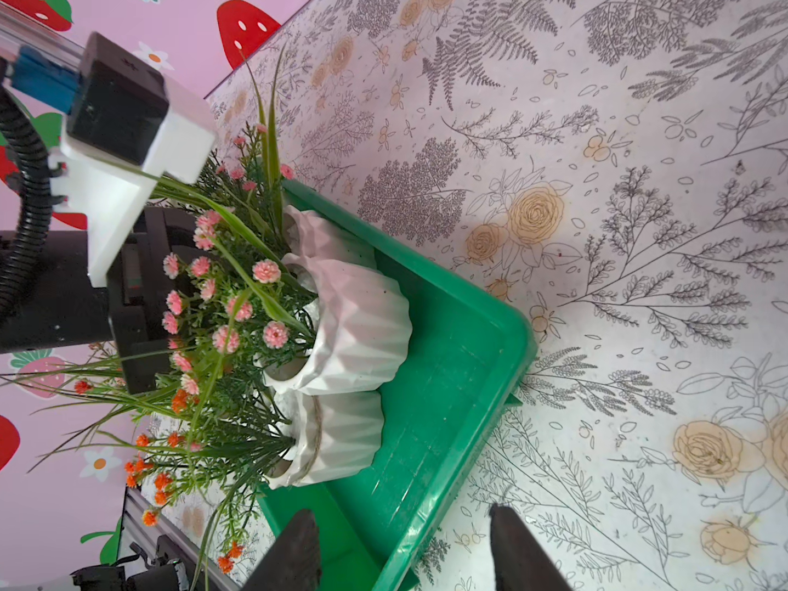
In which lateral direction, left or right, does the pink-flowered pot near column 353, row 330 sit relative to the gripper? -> left
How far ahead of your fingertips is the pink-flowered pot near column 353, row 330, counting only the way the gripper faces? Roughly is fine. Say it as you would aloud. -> fourteen centimetres
